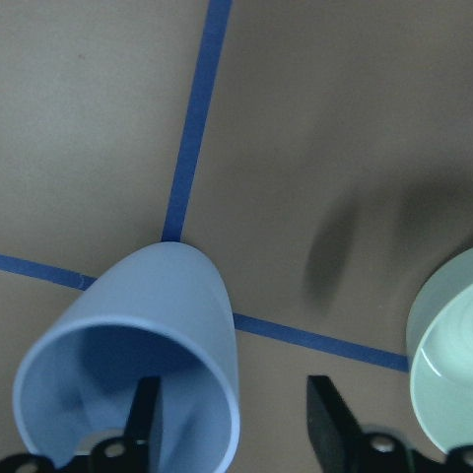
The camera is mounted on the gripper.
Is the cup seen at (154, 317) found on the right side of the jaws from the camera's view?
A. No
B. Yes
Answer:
A
